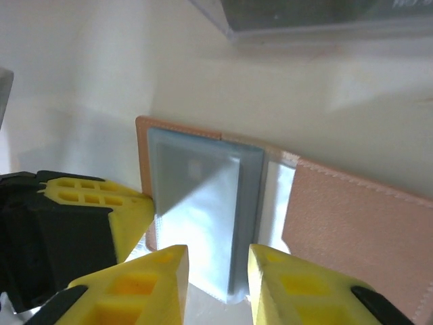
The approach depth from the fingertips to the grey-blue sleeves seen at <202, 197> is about 0.049 metres.
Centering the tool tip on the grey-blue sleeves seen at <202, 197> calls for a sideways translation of 0.008 metres left.
